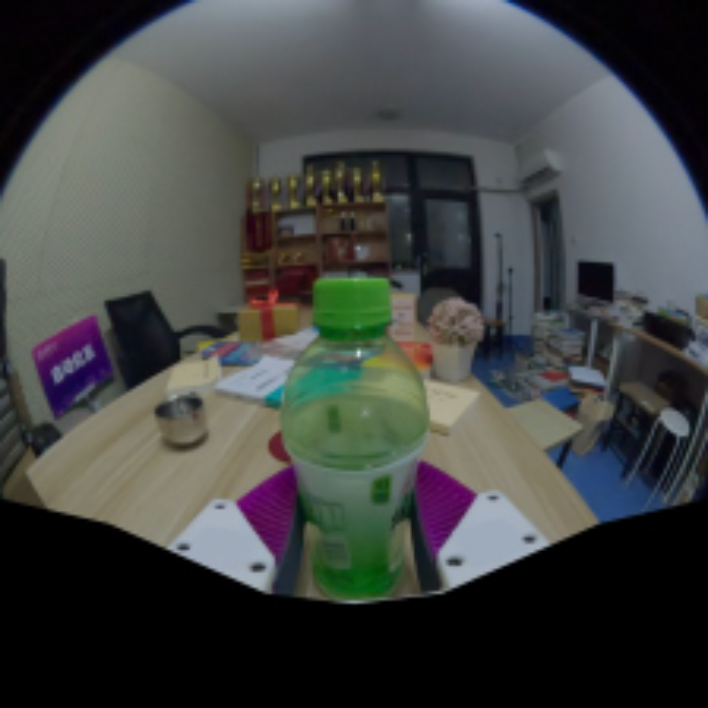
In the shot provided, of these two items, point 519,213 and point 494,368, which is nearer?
point 494,368

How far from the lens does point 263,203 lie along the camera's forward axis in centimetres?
299.9

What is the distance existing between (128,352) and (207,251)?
1.591 m

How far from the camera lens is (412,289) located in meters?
3.313

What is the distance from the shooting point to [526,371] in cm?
179.8

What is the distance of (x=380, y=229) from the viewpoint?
2974 millimetres

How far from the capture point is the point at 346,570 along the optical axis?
0.113 metres

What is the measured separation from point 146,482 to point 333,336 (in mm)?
330

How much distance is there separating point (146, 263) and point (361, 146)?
116.63 inches

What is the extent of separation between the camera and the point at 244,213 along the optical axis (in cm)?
298.1

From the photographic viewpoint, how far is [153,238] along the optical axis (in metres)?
1.560

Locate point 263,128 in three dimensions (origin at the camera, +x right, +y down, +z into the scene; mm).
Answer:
(-1210, -2957, 2539)

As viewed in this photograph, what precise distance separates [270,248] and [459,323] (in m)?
3.087

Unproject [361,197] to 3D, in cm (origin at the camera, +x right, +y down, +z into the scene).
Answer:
(7.4, -186.2, 295.3)

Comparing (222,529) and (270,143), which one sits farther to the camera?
(270,143)

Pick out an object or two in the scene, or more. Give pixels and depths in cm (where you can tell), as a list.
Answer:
- black chair (143, 333): 128.4 cm
- small metal cup (181, 418): 30.8 cm
- purple sign (71, 368)
- wooden table (191, 459): 29.8 cm
- clear plastic bottle (352, 444)

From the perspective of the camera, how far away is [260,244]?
9.866 ft
